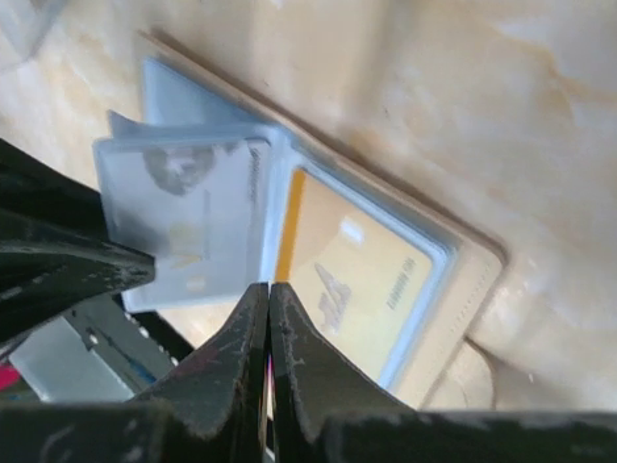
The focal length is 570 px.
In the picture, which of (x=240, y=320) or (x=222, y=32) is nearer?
(x=240, y=320)

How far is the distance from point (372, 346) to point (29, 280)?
0.121m

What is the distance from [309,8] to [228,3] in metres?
0.035

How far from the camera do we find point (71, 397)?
2.380 feet

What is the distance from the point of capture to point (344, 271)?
19.6 cm

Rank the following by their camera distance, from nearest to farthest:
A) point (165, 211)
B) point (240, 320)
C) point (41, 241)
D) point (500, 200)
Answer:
point (240, 320), point (500, 200), point (41, 241), point (165, 211)

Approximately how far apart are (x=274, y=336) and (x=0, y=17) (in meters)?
0.264

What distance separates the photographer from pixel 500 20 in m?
0.126

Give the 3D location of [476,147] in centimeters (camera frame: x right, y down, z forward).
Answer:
(4.3, -2.1, 14.7)

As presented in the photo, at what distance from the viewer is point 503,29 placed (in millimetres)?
126

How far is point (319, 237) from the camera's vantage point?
195 millimetres

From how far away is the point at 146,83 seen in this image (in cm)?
23.5

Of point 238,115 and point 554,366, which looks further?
point 238,115

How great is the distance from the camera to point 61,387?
751 mm

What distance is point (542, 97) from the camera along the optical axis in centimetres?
12.9

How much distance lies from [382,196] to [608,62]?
74 mm

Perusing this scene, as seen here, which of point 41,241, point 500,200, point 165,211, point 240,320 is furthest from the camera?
point 165,211

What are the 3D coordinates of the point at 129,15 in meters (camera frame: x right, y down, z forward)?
(-0.071, -0.086, 0.220)

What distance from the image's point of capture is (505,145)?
141 mm

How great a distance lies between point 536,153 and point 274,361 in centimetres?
8.3

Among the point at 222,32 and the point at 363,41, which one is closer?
the point at 363,41

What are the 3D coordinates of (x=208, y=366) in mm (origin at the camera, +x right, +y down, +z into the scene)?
(-16, 21, 90)

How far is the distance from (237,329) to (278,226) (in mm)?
104
